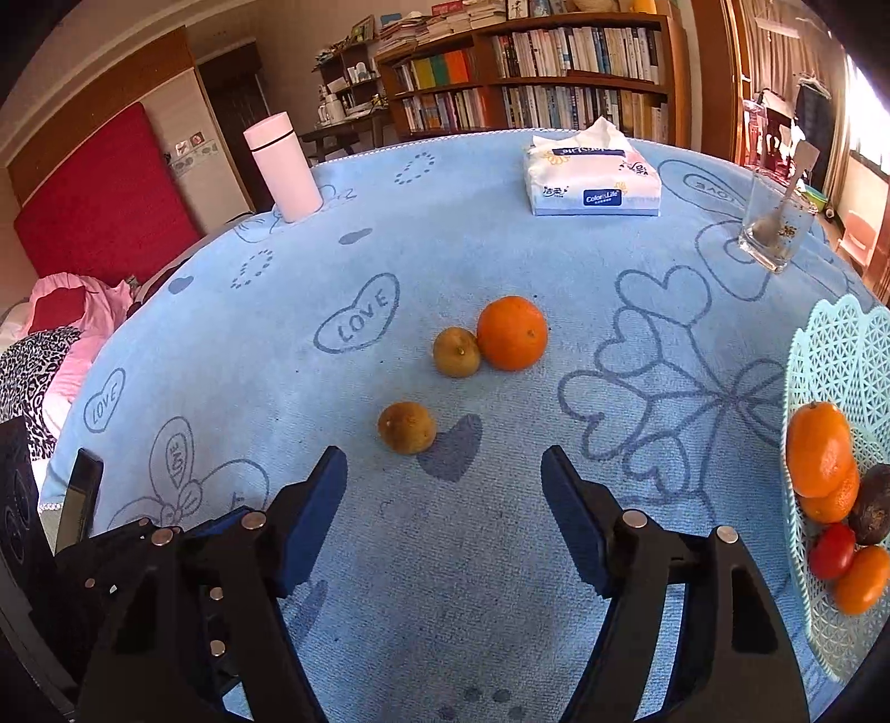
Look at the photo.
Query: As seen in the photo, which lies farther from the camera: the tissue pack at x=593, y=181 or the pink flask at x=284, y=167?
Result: The pink flask
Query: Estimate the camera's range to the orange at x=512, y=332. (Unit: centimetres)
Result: 16.9 cm
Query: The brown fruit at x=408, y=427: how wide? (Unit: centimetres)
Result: 2.9 cm
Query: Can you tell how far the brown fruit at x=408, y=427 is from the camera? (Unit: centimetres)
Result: 15.6 cm
